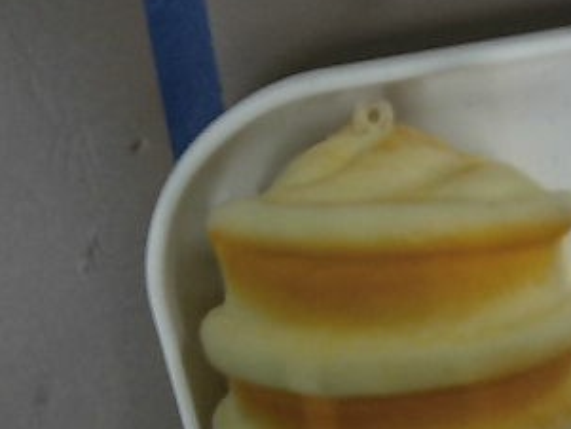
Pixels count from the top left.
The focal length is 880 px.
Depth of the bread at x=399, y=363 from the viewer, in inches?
I'd say 4.8 in.
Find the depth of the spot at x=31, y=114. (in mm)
I'd say 152 mm.
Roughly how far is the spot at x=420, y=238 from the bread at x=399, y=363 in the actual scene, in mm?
That's roughly 18 mm.
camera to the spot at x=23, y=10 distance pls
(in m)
Depth: 0.145 m.
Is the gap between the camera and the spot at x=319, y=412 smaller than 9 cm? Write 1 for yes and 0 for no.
0
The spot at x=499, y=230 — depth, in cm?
I'd estimate 12.1 cm.
